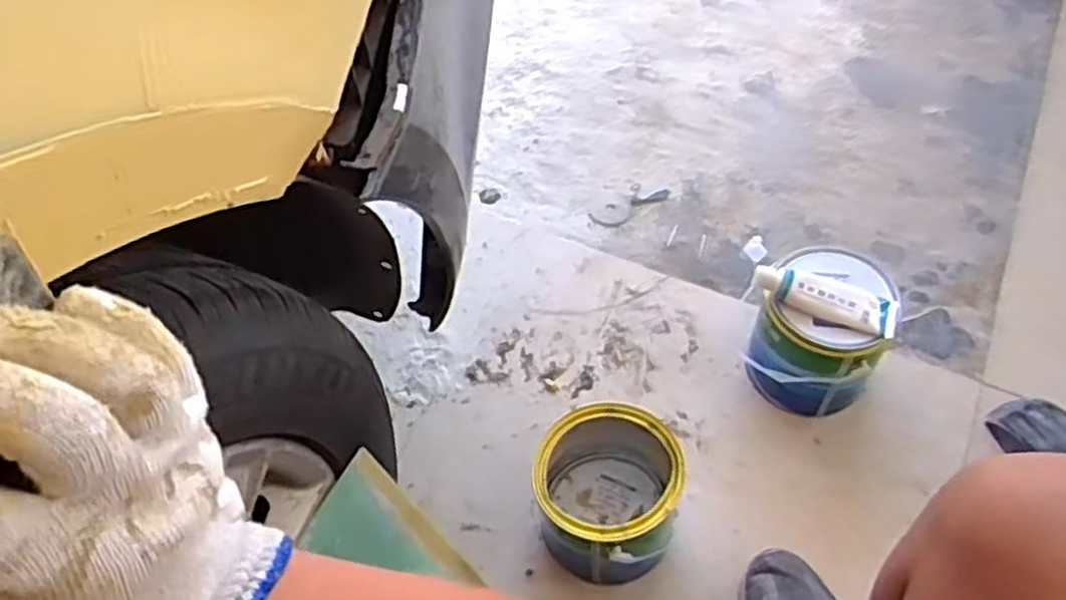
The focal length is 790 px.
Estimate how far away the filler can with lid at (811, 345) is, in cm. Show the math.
Edges: (821, 246), (821, 416)
Actual size ≈ 20.7 cm
Apparent size = 416 - 246 = 170 px
Depth = focal length * actual size / apparent size = 790 * 20.7 / 170 = 96.2 cm
